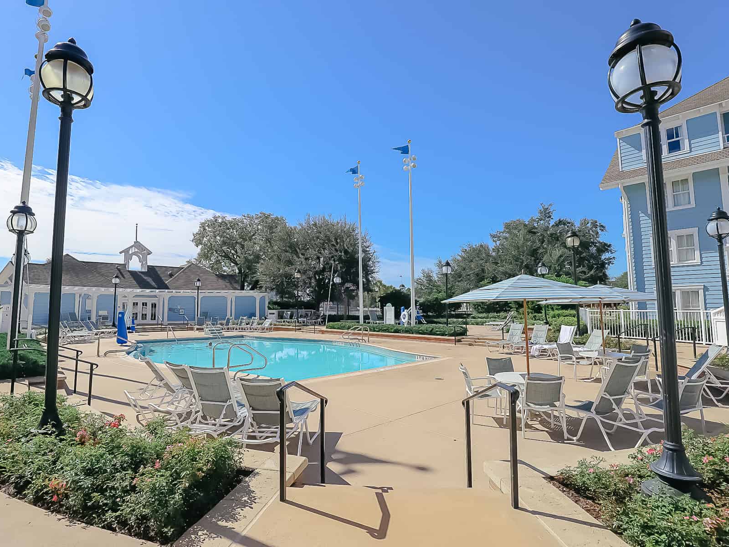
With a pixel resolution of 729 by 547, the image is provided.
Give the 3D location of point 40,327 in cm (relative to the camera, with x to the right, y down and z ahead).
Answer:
(-1901, 315, 2203)

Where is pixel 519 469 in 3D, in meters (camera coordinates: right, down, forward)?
(1.35, 1.73, 3.49)

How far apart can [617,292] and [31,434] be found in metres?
9.85

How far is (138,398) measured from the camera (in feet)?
19.9

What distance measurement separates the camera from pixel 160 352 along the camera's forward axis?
17.1 m

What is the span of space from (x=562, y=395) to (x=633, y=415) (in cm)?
115

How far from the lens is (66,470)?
287cm

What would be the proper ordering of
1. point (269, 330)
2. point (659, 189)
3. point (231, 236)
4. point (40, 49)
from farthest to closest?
point (231, 236) → point (269, 330) → point (40, 49) → point (659, 189)

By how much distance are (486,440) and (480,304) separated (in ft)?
104

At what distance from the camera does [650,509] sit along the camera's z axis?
8.13 ft

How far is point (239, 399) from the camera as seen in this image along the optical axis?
5076mm

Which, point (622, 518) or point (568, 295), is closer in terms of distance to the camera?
point (622, 518)

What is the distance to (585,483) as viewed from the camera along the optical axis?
10.0ft

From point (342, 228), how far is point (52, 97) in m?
29.7

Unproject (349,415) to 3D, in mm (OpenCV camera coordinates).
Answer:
(-239, 2201, 6025)

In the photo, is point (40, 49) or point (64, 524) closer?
point (64, 524)

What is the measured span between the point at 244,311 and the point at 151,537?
32126mm

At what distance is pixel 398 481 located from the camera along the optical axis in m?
3.72

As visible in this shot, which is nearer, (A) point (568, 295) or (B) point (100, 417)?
(B) point (100, 417)

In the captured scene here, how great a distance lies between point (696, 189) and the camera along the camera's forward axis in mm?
17455

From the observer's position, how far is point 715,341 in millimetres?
12182

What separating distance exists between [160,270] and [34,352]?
27497 mm

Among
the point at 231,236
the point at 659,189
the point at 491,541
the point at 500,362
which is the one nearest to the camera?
the point at 491,541
